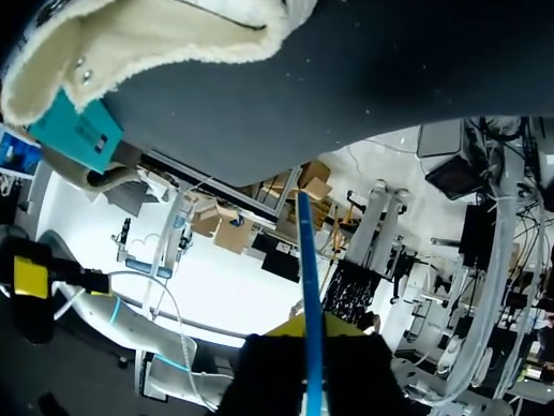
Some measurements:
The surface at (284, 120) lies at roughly 0.245 m from the camera.
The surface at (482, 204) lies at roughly 0.785 m from the camera.
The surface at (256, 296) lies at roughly 3.313 m from the camera.
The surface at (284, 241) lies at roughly 3.064 m from the camera.
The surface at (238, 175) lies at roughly 0.567 m from the camera.
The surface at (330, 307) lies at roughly 1.603 m from the camera.
